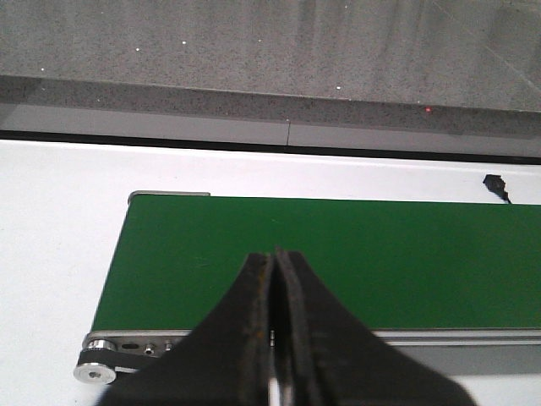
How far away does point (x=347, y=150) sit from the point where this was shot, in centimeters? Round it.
62 centimeters
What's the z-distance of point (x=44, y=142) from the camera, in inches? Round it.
23 inches
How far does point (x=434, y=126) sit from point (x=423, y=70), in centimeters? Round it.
12 centimeters
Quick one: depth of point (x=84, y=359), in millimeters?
278 millimeters
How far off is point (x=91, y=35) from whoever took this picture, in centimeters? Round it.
64 centimeters
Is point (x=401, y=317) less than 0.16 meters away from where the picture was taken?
no
